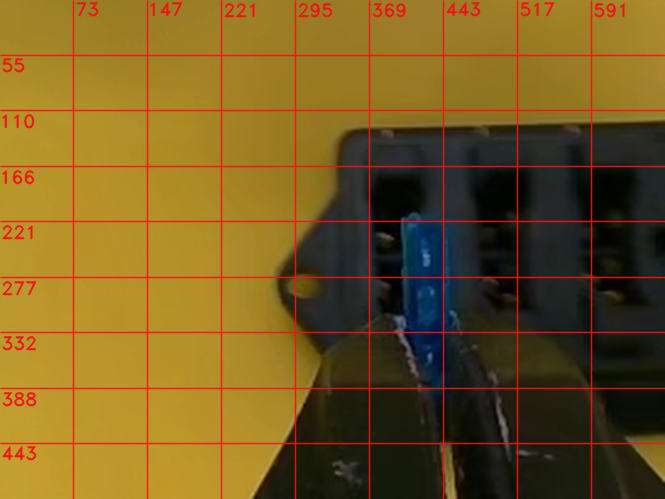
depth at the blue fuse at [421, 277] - 107 millimeters.
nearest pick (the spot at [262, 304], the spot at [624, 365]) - The spot at [624, 365].
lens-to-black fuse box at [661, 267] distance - 132 millimeters.
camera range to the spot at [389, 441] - 72 millimeters.
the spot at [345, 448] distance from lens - 71 millimeters.
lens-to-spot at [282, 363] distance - 149 millimeters.
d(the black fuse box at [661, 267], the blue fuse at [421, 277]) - 44 millimeters.
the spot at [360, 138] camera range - 147 millimeters.
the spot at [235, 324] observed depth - 151 millimeters.
